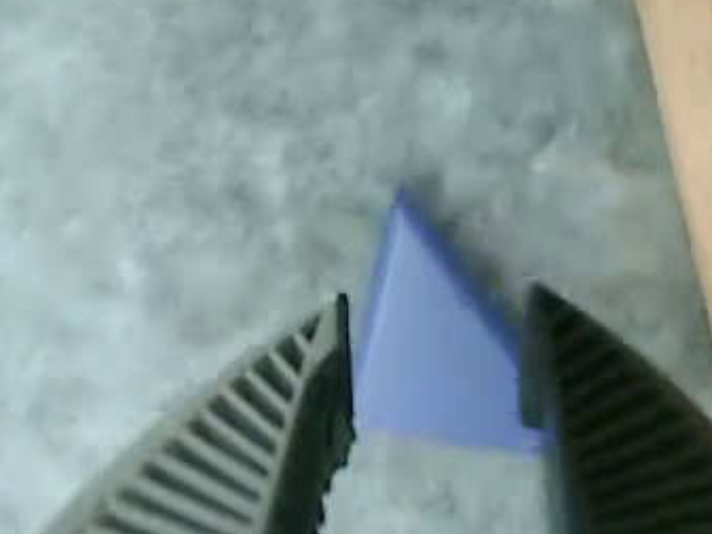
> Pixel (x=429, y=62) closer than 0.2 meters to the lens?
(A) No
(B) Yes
B
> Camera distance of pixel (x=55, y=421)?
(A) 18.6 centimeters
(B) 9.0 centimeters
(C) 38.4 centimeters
A
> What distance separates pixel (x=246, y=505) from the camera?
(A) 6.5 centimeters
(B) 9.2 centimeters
B
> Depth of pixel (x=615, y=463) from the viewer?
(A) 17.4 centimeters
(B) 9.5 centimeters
B
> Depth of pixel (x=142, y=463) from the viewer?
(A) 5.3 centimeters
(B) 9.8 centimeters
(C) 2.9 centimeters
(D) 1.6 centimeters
B
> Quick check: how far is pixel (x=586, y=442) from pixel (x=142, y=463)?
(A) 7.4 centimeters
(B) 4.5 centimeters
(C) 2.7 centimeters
B
